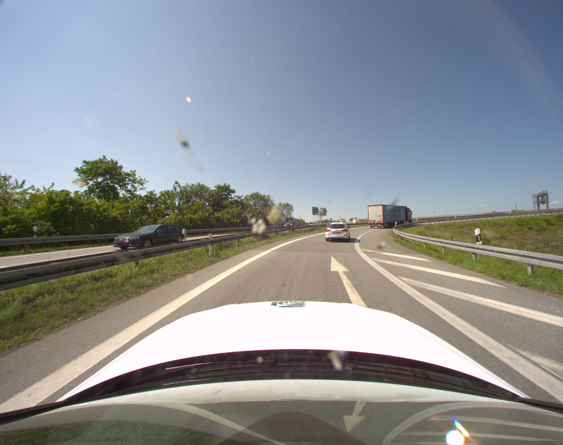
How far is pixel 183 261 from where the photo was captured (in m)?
7.64

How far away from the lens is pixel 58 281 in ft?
16.2

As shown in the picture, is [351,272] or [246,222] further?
[246,222]

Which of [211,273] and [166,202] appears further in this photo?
[166,202]

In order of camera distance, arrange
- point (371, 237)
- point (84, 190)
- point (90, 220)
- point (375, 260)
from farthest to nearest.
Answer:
point (84, 190) → point (371, 237) → point (90, 220) → point (375, 260)

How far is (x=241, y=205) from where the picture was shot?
4381 cm

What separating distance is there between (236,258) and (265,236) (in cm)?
910

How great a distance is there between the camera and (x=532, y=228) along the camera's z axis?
146 ft

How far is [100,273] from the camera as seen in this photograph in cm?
569

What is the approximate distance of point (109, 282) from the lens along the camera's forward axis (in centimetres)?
516

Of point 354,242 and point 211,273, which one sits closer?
point 211,273

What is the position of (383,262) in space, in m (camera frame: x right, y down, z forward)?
(3.72, 1.54, 7.98)

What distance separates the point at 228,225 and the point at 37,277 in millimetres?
29302

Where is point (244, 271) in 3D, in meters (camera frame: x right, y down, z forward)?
(-1.28, 1.54, 6.57)

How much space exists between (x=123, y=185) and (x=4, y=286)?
24.7m

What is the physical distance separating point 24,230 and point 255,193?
4165 cm

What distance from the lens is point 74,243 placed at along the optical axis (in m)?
14.8

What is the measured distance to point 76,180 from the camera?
21945mm

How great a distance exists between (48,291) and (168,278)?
2.21 metres

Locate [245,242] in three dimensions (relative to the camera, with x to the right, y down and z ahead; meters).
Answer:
(-2.68, 1.40, 14.02)

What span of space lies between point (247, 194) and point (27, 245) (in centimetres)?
4246

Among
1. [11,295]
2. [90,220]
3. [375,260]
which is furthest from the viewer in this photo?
[90,220]

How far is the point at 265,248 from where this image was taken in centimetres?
1219
